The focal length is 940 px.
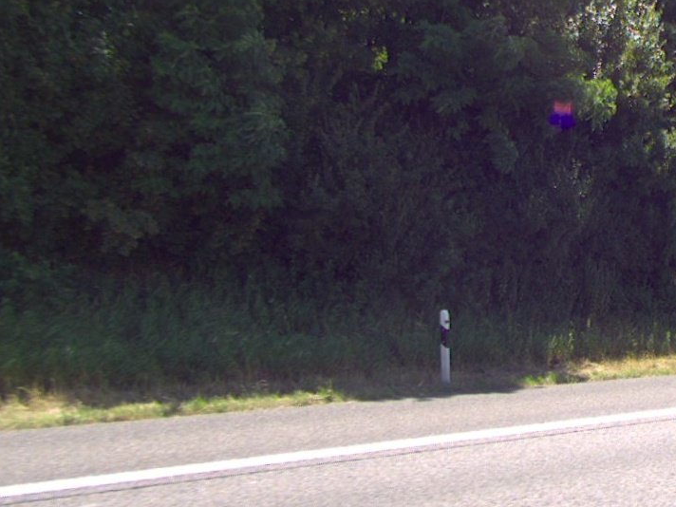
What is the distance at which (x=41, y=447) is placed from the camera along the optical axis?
8554 mm

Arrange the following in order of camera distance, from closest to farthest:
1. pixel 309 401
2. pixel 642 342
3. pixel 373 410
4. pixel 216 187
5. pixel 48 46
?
pixel 373 410, pixel 309 401, pixel 48 46, pixel 216 187, pixel 642 342

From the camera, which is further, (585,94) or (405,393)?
(585,94)

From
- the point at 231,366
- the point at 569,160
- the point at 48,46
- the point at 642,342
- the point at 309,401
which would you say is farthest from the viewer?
the point at 569,160

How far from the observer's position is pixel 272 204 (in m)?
15.5

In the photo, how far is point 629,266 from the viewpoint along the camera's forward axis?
2014 cm

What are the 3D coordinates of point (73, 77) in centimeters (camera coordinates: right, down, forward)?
(-369, -243, 1471)

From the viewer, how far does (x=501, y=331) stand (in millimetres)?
16008

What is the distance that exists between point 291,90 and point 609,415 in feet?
33.0

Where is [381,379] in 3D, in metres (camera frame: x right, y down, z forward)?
(0.60, 1.61, 12.71)

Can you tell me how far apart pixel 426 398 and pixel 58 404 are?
4.09 meters

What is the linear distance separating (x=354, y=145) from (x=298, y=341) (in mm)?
3357

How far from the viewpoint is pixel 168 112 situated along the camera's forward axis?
50.6ft

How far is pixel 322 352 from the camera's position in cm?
1383

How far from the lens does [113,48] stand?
14.1 m

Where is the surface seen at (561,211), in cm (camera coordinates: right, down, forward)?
(422, -78, 1748)

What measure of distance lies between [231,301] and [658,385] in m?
6.70

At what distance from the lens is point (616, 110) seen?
770 inches

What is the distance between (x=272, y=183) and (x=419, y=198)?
2.79m

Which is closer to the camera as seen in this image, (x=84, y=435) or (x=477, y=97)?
(x=84, y=435)

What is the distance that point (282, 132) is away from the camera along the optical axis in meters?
15.1

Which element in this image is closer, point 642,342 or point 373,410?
point 373,410

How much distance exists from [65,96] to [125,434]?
6.89m
